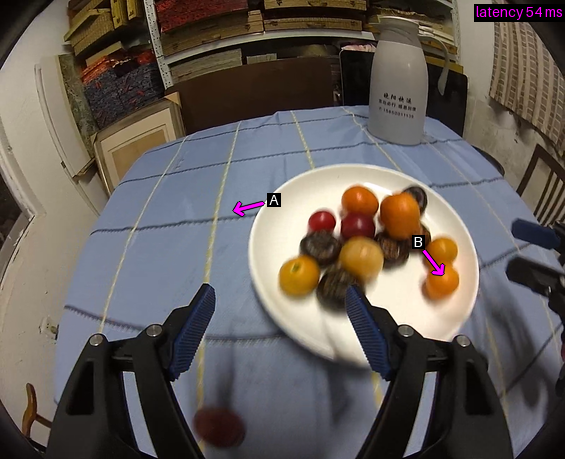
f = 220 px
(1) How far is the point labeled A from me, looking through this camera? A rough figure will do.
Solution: Approx. 31 cm
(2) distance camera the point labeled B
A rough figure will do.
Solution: Approx. 16 cm
